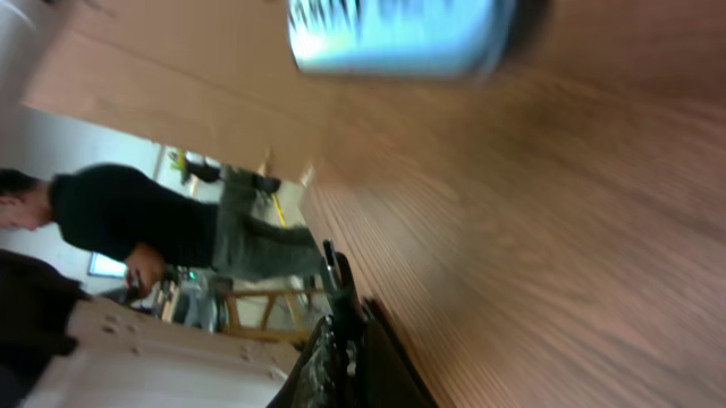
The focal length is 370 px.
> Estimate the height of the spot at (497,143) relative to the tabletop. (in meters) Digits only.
0.000
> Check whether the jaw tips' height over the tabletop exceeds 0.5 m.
No.
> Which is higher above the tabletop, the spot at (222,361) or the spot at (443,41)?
spot at (443,41)
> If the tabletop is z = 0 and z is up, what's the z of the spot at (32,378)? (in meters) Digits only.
0.357
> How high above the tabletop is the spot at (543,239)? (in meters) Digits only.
0.000
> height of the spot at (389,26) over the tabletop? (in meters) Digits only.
0.301
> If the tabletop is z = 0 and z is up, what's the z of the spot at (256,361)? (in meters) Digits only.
0.216
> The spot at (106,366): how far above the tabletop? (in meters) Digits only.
0.323
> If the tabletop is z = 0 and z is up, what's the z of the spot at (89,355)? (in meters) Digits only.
0.333
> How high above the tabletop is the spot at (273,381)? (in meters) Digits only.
0.200
